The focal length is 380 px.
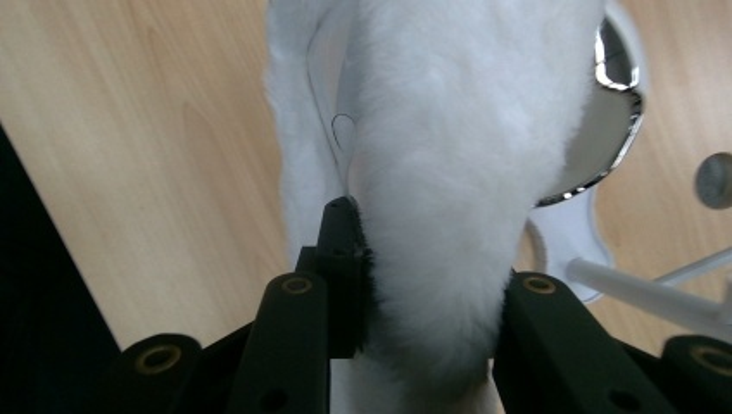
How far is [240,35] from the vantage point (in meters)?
0.28

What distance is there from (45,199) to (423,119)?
0.32 meters

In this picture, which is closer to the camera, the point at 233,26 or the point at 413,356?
the point at 413,356

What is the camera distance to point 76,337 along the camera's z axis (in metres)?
0.40

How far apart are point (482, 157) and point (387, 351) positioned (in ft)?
0.15

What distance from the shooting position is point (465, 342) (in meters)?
0.07

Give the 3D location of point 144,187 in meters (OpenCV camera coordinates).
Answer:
(-0.167, -0.015, 0.281)

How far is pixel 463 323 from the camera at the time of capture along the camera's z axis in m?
0.07

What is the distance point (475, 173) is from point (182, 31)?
28.2cm

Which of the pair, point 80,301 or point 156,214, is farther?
point 80,301

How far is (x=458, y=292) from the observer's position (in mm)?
73

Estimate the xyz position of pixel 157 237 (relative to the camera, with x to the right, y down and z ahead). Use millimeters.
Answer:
(-158, 23, 285)

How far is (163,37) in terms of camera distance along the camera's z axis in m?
0.27

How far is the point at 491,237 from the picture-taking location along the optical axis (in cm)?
7.4

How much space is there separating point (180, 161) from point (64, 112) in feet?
0.29

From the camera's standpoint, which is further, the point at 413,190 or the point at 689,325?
the point at 689,325

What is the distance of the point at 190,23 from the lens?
0.901 ft

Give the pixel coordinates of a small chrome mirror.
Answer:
(608, 104)
